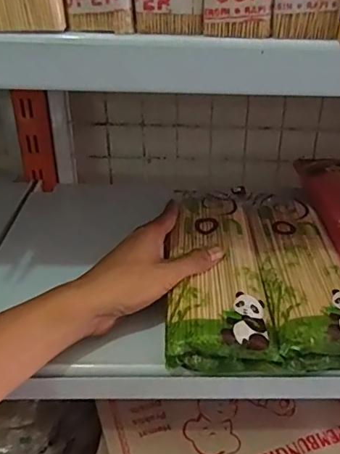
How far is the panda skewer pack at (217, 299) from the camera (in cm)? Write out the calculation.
Edge pixels: (223, 193), (223, 374)
Physical span ≈ 17.3 cm
Span in the image = 374 - 193 = 181 px
Focal length ≈ 480 px
Depth = focal length · physical span / span in the image = 480 · 17.3 / 181 = 45.9 cm
